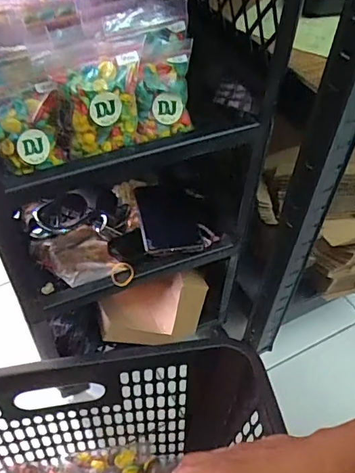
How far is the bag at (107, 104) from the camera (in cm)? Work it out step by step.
Opposite edges: (102, 57), (102, 155)
Real span ≈ 8.9 cm
Span in pixels = 155 − 57 = 98 px
Focal length ≈ 460 px
Distance from the camera = focal length × real span ÷ span in pixels = 460 × 8.9 ÷ 98 = 41.8 cm
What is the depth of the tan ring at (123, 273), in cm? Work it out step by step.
Opposite edges: (122, 262), (122, 288)
Real span ≈ 3.3 cm
Span in pixels = 288 − 262 = 26 px
Distance from the camera = focal length × real span ÷ span in pixels = 460 × 3.3 ÷ 26 = 58.4 cm
